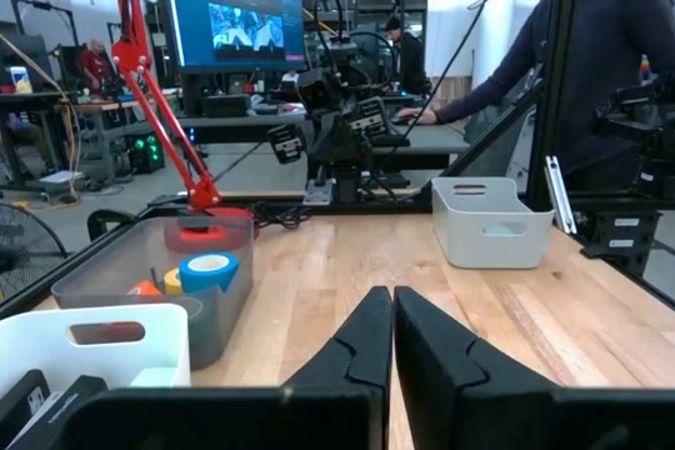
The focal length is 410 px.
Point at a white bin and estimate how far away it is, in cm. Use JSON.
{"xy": [490, 231], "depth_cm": 52.6}
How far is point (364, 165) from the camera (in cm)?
75.2
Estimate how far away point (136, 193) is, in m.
3.797
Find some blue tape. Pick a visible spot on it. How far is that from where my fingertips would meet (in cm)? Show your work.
Where the fingertips would meet: pixel (388, 300), depth ≈ 11.0 cm
Blue tape: pixel (206, 270), depth ≈ 42.5 cm
Forward = object depth − fingertip depth = 42.5 − 11.0 = 31.5 cm
Right of the fingertips ≈ -16.2 cm
Down from the fingertips ≈ 2.4 cm
Distance = √(forward² + right² + down²) = √(31.5² + (-16.2)² + 2.4²) = 35.5 cm
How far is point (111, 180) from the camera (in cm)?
407.4
